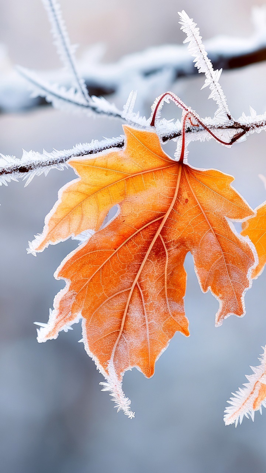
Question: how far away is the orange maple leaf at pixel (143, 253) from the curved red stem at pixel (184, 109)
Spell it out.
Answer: forty-eight millimetres

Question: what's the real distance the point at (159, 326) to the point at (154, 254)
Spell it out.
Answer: twenty-six millimetres

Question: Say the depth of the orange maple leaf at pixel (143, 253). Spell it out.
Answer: one hundred fourteen millimetres

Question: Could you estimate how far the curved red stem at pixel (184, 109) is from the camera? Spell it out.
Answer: one hundred two millimetres

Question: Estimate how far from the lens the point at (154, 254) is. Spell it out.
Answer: one hundred fifteen millimetres

